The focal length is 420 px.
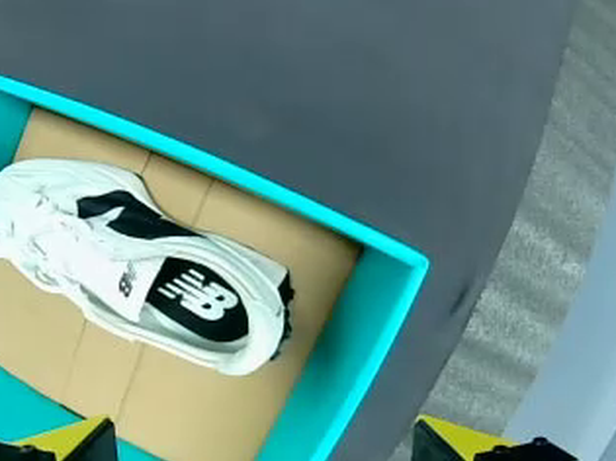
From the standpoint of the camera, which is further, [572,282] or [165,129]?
[572,282]

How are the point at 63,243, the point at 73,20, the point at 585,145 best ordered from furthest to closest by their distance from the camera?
the point at 585,145, the point at 73,20, the point at 63,243

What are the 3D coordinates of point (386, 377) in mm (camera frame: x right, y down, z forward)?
(78, 142, 380)

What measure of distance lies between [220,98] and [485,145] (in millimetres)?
257

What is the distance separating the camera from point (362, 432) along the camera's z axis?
38.2 cm

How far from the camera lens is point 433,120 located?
373 millimetres

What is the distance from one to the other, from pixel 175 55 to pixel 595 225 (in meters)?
0.487

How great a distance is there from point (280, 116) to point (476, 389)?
34.0cm

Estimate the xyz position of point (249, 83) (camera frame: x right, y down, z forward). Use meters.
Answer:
(-0.051, -0.135, 0.357)

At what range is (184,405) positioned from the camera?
359 millimetres

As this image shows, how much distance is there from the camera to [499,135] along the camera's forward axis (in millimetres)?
379

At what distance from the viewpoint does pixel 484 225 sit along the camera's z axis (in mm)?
381

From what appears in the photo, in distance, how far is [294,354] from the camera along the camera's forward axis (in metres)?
0.367

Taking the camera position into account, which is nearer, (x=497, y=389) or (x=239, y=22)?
(x=239, y=22)

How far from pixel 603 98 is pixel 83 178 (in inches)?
22.35

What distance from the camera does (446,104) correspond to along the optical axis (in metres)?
0.373

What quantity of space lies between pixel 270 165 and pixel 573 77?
36.9cm

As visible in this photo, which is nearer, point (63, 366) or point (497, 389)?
point (63, 366)

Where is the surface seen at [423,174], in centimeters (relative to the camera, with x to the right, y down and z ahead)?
(10.8, -5.3, 37.4)

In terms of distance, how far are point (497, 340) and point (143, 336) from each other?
34.3 cm

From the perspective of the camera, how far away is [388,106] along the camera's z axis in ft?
1.209

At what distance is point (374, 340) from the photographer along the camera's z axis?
24.1 cm

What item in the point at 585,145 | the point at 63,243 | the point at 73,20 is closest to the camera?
the point at 63,243
